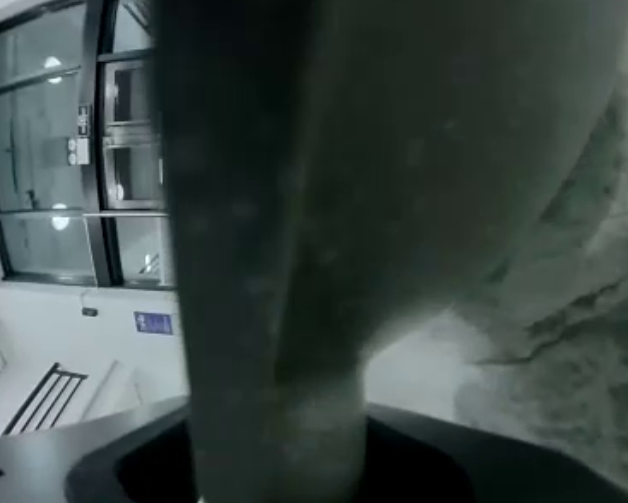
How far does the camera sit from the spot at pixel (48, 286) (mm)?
~2228mm

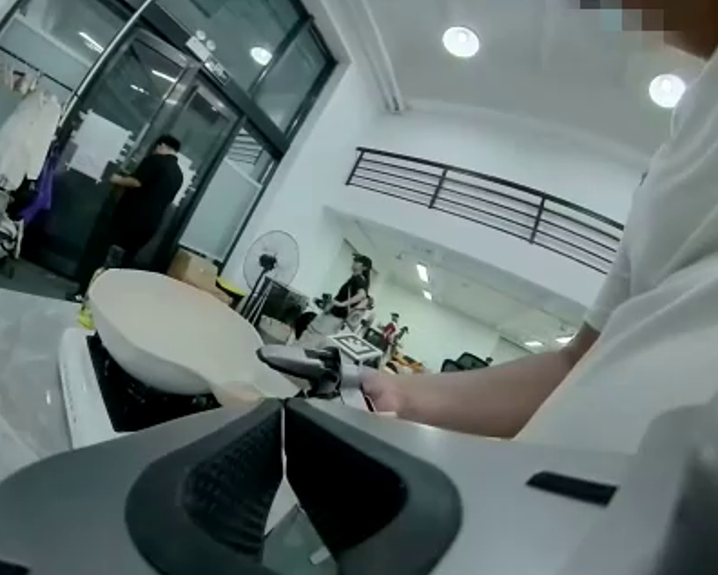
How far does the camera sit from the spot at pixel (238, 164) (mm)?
~3118mm

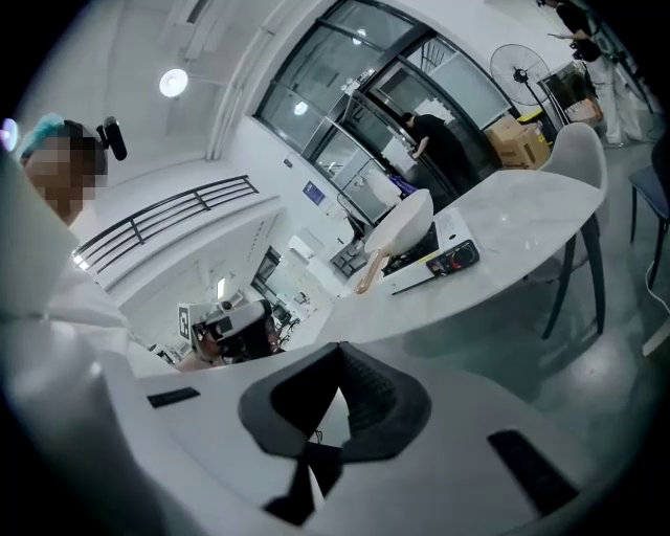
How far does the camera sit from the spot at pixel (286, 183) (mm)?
~3043mm

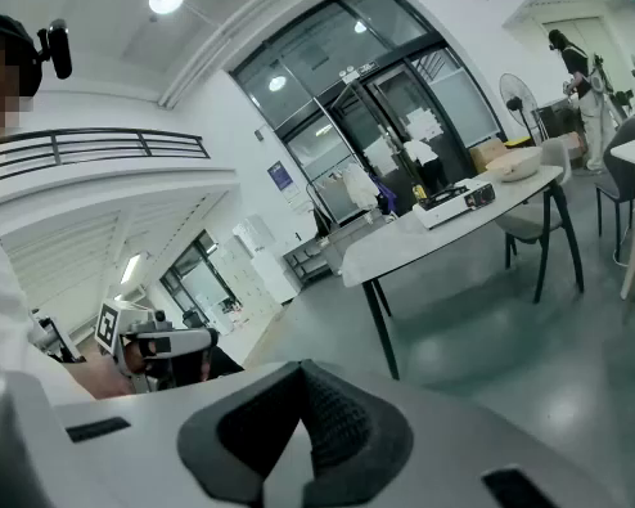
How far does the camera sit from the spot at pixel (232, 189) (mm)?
~3457mm

